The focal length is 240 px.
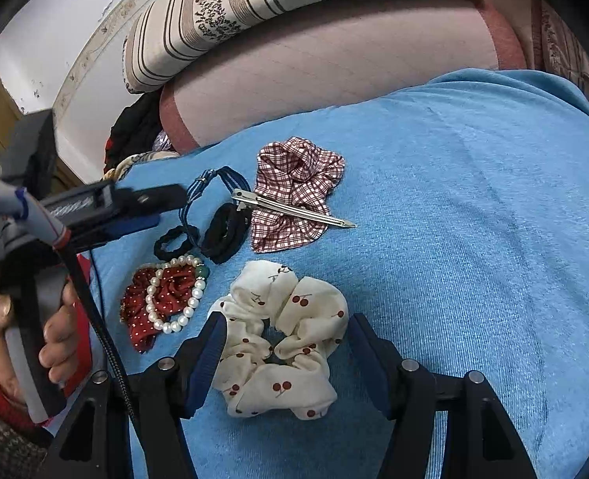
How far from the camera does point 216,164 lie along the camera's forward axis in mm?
338

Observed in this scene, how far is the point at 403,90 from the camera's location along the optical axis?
303mm

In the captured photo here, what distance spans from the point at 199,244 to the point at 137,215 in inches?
4.08

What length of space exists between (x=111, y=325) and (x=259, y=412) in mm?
240

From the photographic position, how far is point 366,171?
0.643ft

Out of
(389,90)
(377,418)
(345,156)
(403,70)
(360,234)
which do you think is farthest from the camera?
(389,90)

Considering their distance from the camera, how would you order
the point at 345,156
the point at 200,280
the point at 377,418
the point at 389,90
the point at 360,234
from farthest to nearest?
the point at 389,90 > the point at 345,156 > the point at 200,280 > the point at 360,234 > the point at 377,418

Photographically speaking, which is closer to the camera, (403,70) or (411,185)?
(411,185)

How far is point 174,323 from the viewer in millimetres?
175

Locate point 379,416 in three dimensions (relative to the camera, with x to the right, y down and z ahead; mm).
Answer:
(43, 87, 90)

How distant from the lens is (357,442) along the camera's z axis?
0.085m

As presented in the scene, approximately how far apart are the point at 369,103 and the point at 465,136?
0.542ft

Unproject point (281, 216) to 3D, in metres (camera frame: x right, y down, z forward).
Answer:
(-0.009, -0.016, 0.165)

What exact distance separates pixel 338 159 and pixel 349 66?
0.249m

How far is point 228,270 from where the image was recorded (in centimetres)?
18.6

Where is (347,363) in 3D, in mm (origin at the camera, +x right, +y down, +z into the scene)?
(29, 66, 114)

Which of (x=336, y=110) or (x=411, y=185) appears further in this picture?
(x=336, y=110)

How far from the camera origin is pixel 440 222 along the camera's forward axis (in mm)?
139

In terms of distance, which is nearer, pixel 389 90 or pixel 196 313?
pixel 196 313

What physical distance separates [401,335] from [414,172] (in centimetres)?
12.8

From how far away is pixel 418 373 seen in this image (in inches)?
2.49

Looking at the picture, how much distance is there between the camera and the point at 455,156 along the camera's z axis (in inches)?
6.51

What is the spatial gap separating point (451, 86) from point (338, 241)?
31.8cm
